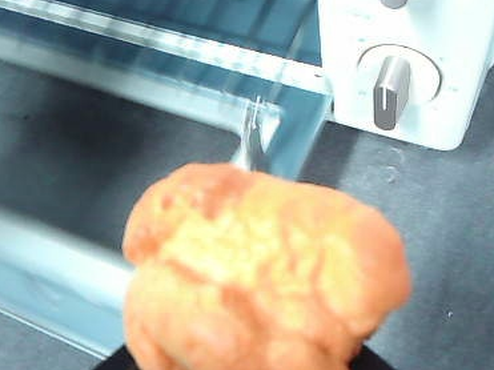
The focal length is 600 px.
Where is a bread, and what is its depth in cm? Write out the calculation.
Pixel: (256, 300)
Opposite edges: (127, 344), (361, 344)
Span in the image = 361 - 127 = 234 px
Physical span ≈ 3.8 cm
Distance = focal length · physical span / span in the image = 600 · 3.8 / 234 = 9.7 cm
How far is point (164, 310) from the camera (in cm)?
9.1
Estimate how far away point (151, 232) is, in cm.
10.1
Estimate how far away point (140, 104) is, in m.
0.38
